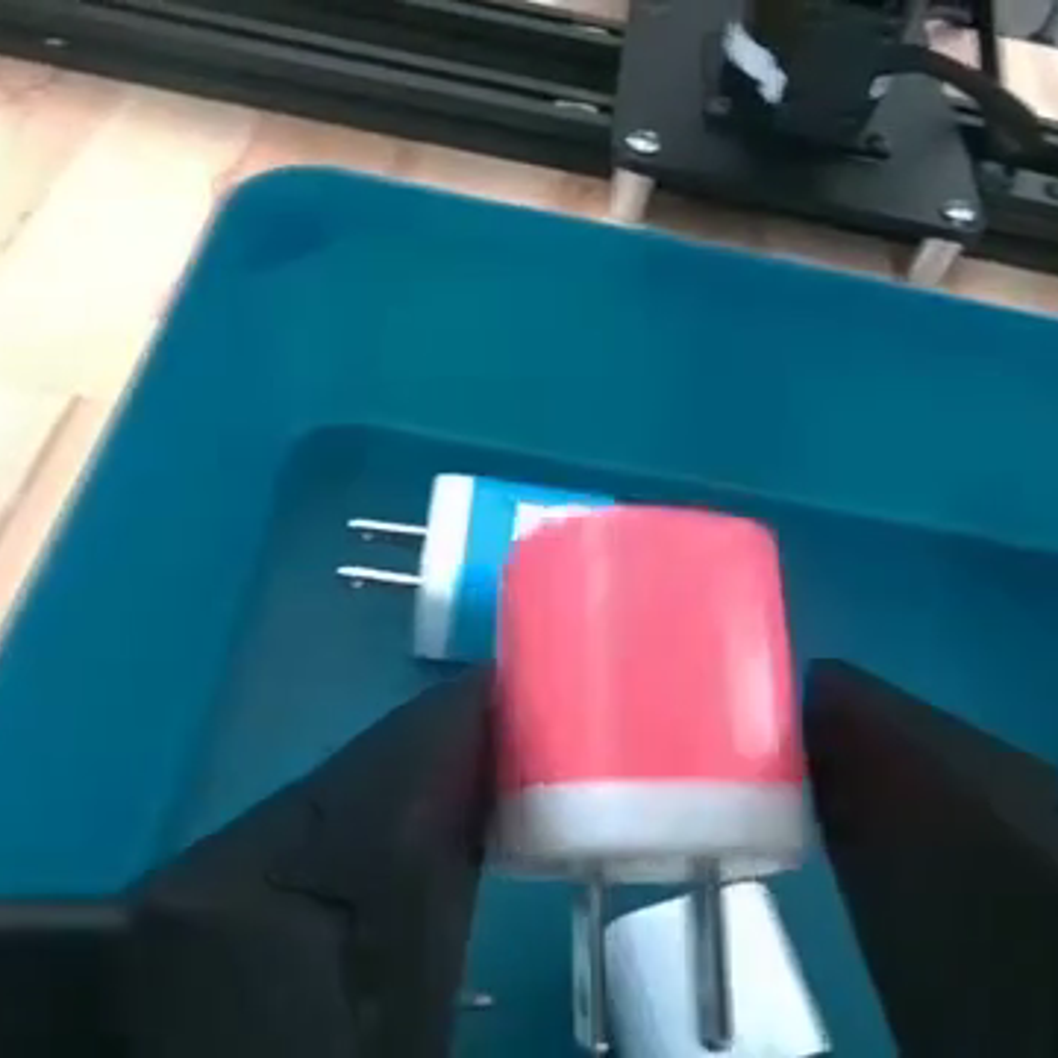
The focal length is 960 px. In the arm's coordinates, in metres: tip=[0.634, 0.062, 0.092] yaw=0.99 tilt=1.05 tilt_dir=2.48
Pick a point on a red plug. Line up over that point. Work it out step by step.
Red plug: pixel (639, 692)
Spot straight below the gripper: (662, 703)
Offset right in the image ~ -0.007 m
Offset up in the image ~ -0.009 m
Image right, in the arm's axes = (cos(yaw), sin(yaw)) = (cos(0.99), sin(0.99)) = (0.549, 0.836)
Image up, in the arm's axes = (-sin(yaw), cos(yaw)) = (-0.836, 0.549)
Move = offset right * image right + offset up * image up = -0.007 * (0.549, 0.836) + (-0.009) * (-0.836, 0.549) = (0.004, -0.011) m
New position = tip + move = (0.634, 0.062) + (0.004, -0.011) = (0.638, 0.051) m
Length of the move = sqrt(0.004**2 + (-0.011)**2) = 0.012 m
Already lined up (within 0.02 m)? 0.012 < 0.02, so yes
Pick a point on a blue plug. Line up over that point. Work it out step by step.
Blue plug: pixel (465, 559)
Spot straight below the gripper: (662, 703)
Offset right in the image ~ -0.025 m
Offset up in the image ~ 0.065 m
Image right, in the arm's axes = (cos(yaw), sin(yaw)) = (cos(0.99), sin(0.99)) = (0.549, 0.836)
Image up, in the arm's axes = (-sin(yaw), cos(yaw)) = (-0.836, 0.549)
Move = offset right * image right + offset up * image up = -0.025 * (0.549, 0.836) + 0.065 * (-0.836, 0.549) = (-0.068, 0.015) m
New position = tip + move = (0.634, 0.062) + (-0.068, 0.015) = (0.566, 0.077) m
Length of the move = sqrt((-0.068)**2 + 0.015**2) = 0.070 m
Already lined up (within 0.02 m)? 0.070 >= 0.02, so no
